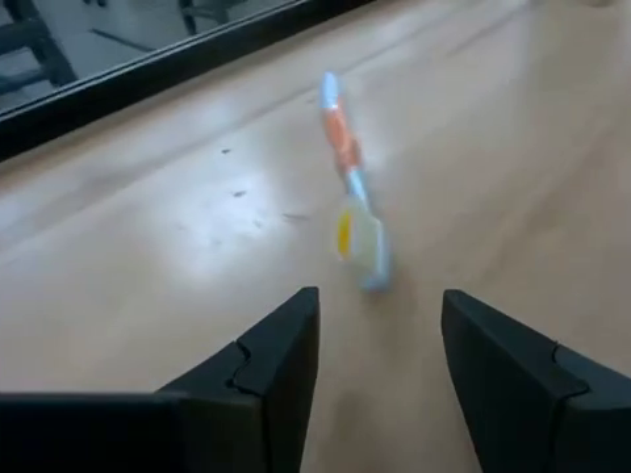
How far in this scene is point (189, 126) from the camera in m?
0.24

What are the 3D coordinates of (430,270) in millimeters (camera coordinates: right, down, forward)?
(35, 10, 129)

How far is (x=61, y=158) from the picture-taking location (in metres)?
0.24

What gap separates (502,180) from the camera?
0.15m

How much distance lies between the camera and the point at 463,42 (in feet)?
0.87

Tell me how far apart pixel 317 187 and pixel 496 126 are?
0.277ft

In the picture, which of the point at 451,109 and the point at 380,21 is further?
the point at 380,21

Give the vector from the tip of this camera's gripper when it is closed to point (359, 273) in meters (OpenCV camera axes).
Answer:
(-0.003, -0.008, 0.023)

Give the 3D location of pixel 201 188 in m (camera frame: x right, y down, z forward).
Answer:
(-0.049, -0.021, 0.189)

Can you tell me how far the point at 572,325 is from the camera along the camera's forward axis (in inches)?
4.14

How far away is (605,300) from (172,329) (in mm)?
123

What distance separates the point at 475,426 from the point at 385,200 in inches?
3.59

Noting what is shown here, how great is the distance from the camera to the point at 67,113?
0.27 m

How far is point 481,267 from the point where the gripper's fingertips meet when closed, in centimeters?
3.9

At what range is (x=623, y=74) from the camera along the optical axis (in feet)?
0.65

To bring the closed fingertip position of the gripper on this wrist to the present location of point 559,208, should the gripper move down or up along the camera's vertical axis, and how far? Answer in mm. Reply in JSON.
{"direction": "up", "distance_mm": 29}

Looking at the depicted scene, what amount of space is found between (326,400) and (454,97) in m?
0.17

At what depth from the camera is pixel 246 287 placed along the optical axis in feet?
0.46

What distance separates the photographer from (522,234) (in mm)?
132

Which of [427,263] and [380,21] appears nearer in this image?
[427,263]

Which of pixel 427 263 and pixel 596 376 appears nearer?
pixel 596 376

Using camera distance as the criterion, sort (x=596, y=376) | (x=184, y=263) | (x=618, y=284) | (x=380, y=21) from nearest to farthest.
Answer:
(x=596, y=376) → (x=618, y=284) → (x=184, y=263) → (x=380, y=21)

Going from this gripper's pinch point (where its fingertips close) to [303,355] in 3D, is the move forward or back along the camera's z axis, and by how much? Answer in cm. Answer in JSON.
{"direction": "back", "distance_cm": 2.7}

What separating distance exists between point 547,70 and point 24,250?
0.26 metres

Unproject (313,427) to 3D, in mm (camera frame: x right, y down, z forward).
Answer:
(0, 45, 100)

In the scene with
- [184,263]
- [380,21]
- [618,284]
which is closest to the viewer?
[618,284]

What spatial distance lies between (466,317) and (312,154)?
0.13 metres
